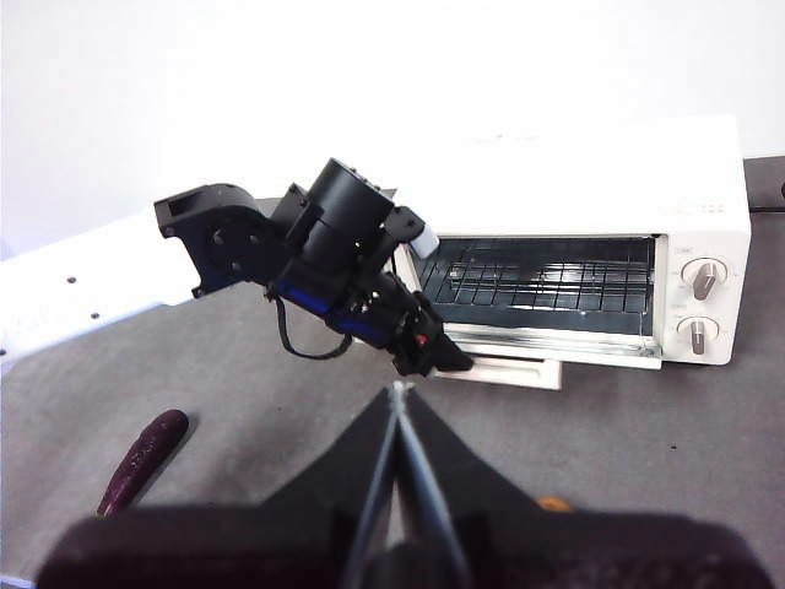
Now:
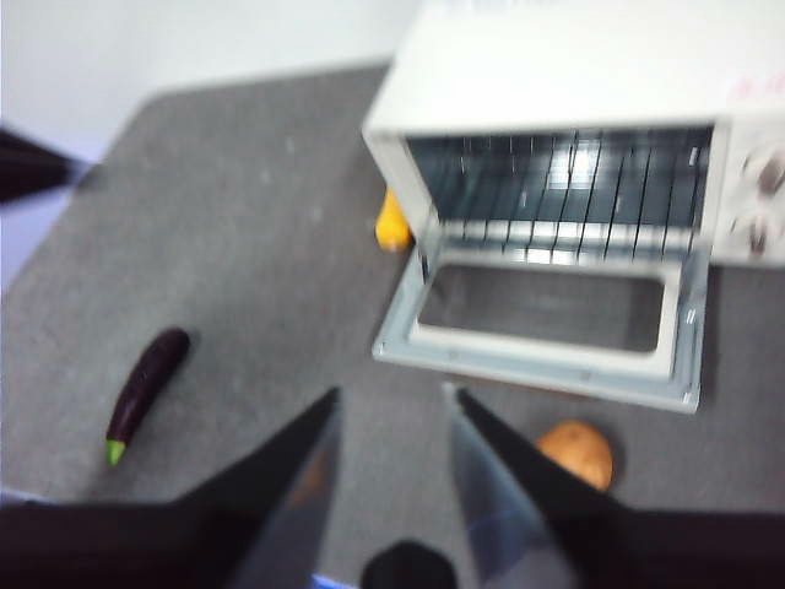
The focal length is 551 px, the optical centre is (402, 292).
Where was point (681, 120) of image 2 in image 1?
[628, 235]
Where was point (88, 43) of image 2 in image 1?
[120, 163]
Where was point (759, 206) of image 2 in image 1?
[696, 309]
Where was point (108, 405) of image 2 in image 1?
[99, 485]
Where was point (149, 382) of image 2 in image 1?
[145, 460]
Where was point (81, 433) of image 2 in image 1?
[68, 512]
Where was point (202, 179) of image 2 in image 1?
hidden
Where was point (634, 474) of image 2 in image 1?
hidden
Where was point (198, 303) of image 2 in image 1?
[198, 390]
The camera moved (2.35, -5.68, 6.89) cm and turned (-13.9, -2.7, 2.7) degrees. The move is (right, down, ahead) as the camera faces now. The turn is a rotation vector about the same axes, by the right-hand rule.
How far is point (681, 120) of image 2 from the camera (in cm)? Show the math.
In image 1: (628, 235)
Lens distortion: small
Corrected for the turn = (628, 235) rotated by (13.9, 2.7, -2.7) degrees = (667, 78)
Parallax in y = 78 − 120 = -42 px
Pixels from centre = 78 − 292 = -214 px
Depth = (focal length × move down − pixels from centre × move ahead) / parallax = (551 × (-5.68) − (-214) × 6.89) / (-42) = (-3129.68 − (-1474.46)) / (-42) = -1655.22 / (-42) = 39.4 cm
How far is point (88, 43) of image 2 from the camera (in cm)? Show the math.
In image 1: (120, 163)
Lens distortion: small
Corrected for the turn = (120, 163) rotated by (13.9, 2.7, -2.7) degrees = (120, 30)
Parallax in x = 120 − 88 = 32 px
Pixels from centre = 120 − 402 = -282 px
Depth = (focal length × move right − pixels from centre × move ahead) / parallax = (551 × 2.35 − (-282) × 6.89) / 32 = (1294.85 − (-1942.98)) / 32 = 3237.83 / 32 = 101.2 cm
